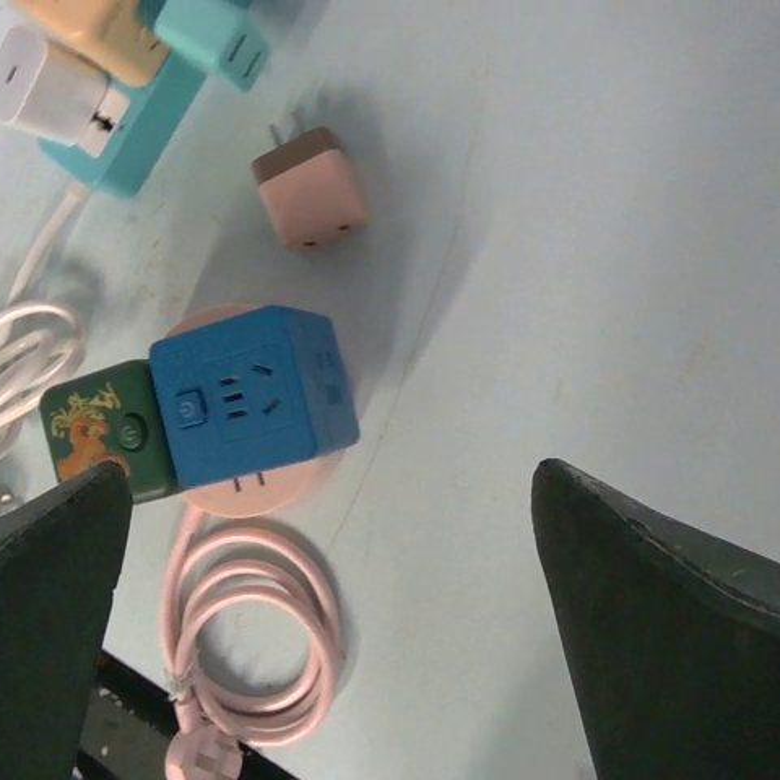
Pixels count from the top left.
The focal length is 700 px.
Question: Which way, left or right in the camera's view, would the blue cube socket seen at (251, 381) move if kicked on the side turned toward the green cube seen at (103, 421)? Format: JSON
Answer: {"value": "right"}

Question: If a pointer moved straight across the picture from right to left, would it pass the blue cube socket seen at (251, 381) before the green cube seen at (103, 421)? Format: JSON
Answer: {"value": "yes"}

